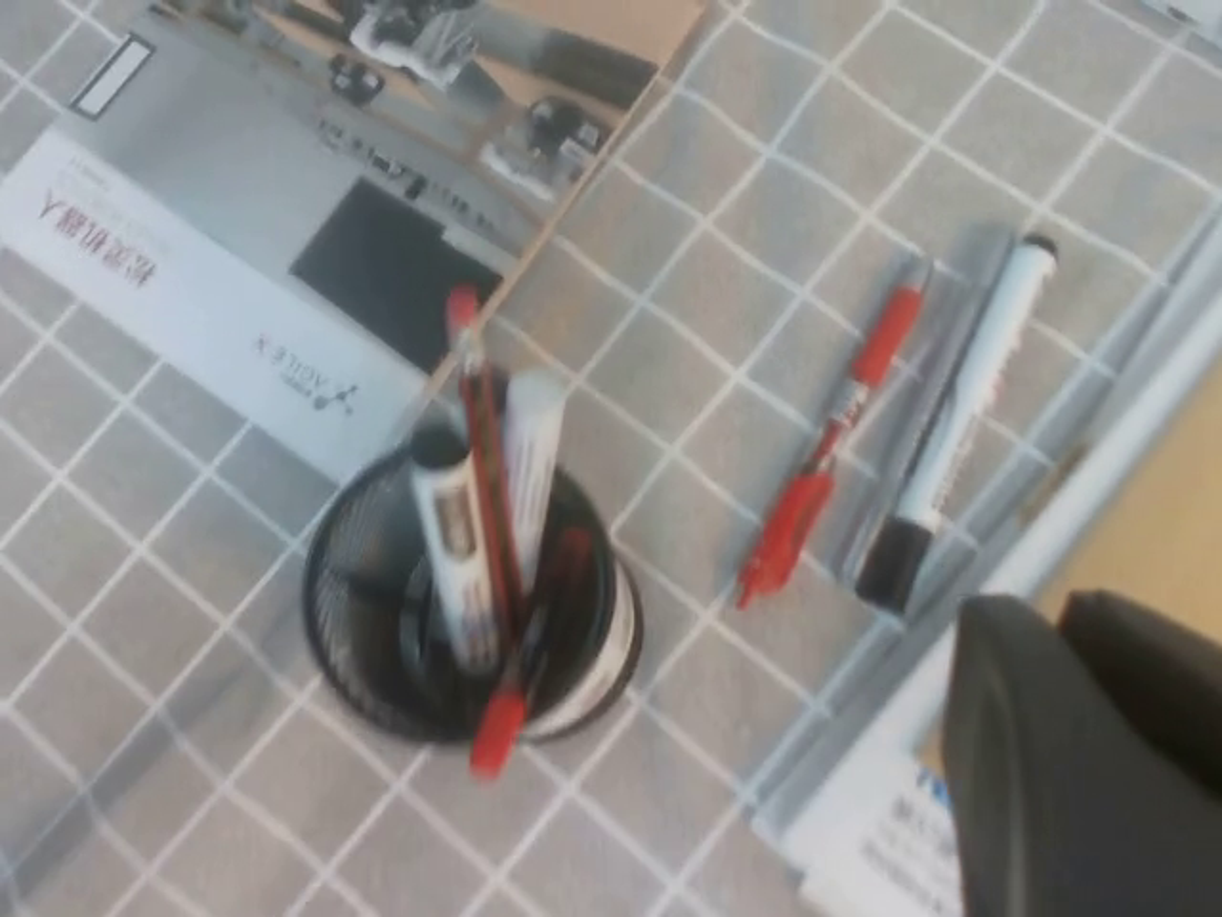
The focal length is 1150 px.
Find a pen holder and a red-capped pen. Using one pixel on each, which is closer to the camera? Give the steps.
Pen holder: at (375, 631), depth ~ 34.2 cm
Red-capped pen: at (770, 564), depth ~ 39.9 cm
Depths: 34.2 < 39.9
Closer to the camera: pen holder
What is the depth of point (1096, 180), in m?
0.422
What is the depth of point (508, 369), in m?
0.436
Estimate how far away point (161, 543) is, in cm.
44.1
